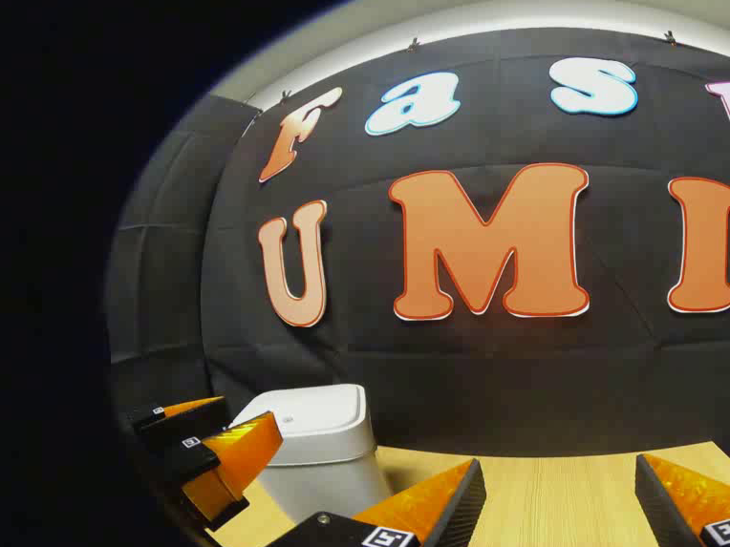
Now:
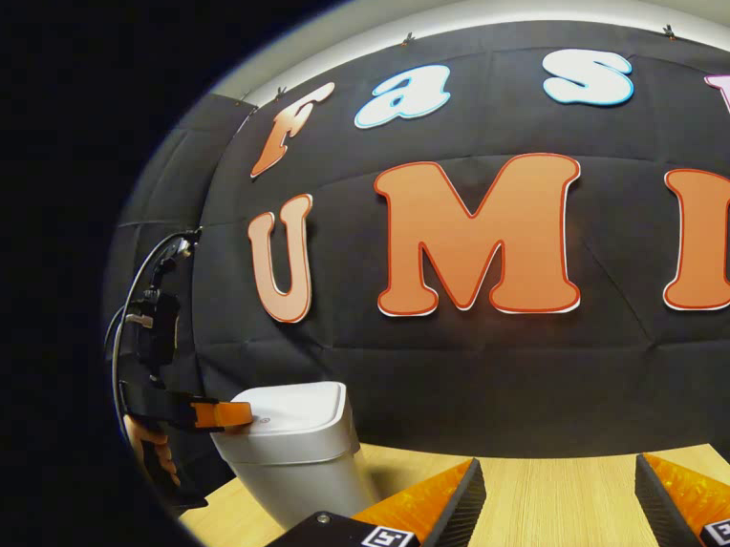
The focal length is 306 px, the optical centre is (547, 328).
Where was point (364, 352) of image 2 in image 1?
[379, 355]
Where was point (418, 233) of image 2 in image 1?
[434, 240]
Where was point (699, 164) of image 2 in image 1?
[701, 172]
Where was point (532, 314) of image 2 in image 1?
[544, 318]
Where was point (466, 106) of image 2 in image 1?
[476, 114]
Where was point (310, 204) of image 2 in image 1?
[324, 210]
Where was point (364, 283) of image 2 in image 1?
[379, 288]
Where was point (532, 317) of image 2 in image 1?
[544, 320]
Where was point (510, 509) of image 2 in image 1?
[522, 508]
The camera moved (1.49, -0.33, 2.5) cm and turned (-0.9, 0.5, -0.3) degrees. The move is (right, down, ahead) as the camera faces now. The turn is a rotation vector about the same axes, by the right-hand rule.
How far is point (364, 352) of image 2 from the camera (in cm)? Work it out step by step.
In image 1: (379, 355)
Lens distortion: too large to triangulate
Depth ≈ 54.0 cm
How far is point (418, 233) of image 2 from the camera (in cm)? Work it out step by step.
In image 1: (434, 240)
Lens distortion: too large to triangulate
Depth ≈ 49.7 cm
